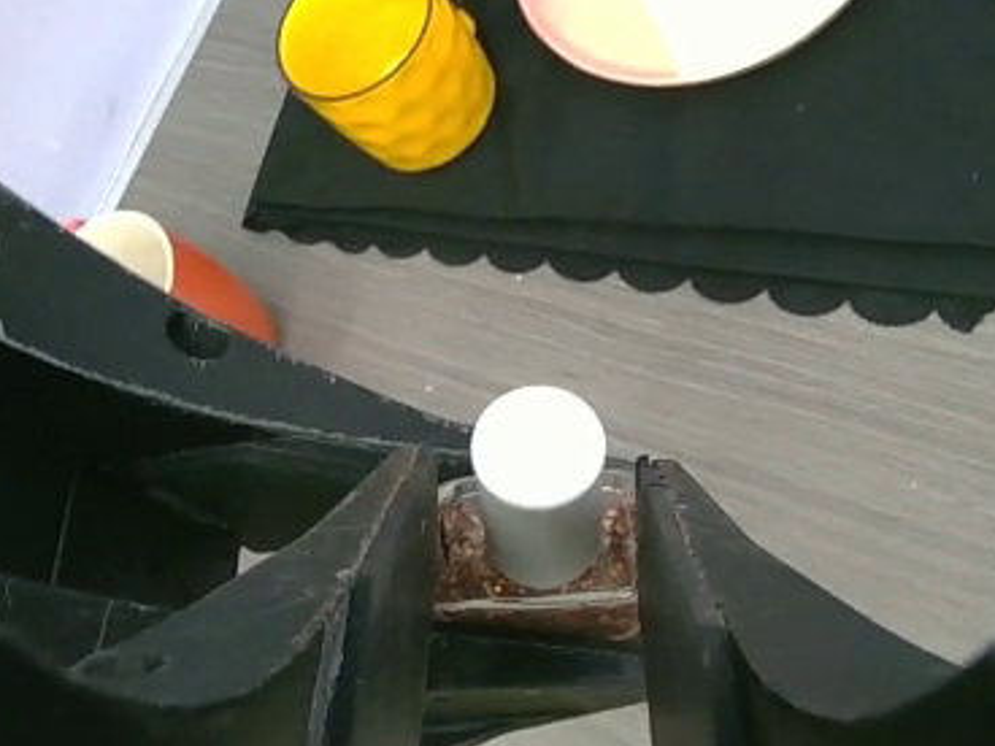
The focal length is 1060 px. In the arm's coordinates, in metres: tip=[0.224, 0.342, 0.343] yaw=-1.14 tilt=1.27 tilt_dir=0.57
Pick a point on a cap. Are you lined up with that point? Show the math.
Cap: pixel (542, 458)
Where the gripper would land if it went straight down: (860, 676)
Offset right in the picture ≈ 0.013 m (as if seen from straight overhead; perspective puts the point's pixel left of the landing spot)
Offset up in the picture ≈ -0.004 m
Picture right, in the arm's axes = (cos(yaw), sin(yaw)) = (cos(-1.14), sin(-1.14)) = (0.418, -0.909)
Picture up, in the arm's axes = (-sin(yaw), cos(yaw)) = (0.909, 0.418)
Move = offset right × picture right + offset up × picture up = 0.013 × (0.418, -0.909) + (-0.004) × (0.909, 0.418) = (0.002, -0.013) m
New position = tip + move = (0.224, 0.342) + (0.002, -0.013) = (0.226, 0.329) m
Distance to move = √(0.002² + (-0.013)²) = 0.013 m
Lined up (within 0.02 m)? 0.013 < 0.02, so yes
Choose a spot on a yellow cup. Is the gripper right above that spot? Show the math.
Yellow cup: pixel (390, 58)
Where the gripper would land if it went straight down: (860, 676)
Offset right in the picture ≈ -0.185 m
Offset up in the picture ≈ 0.289 m
Picture right, in the arm's axes = (cos(yaw), sin(yaw)) = (cos(-1.14), sin(-1.14)) = (0.418, -0.909)
Picture up, in the arm's axes = (-sin(yaw), cos(yaw)) = (0.909, 0.418)
Move = offset right × picture right + offset up × picture up = -0.185 × (0.418, -0.909) + 0.289 × (0.909, 0.418) = (0.185, 0.289) m
New position = tip + move = (0.224, 0.342) + (0.185, 0.289) = (0.409, 0.631) m
Distance to move = √(0.185² + 0.289²) = 0.343 m
Lined up (within 0.02 m)? 0.343 ≥ 0.02, so no
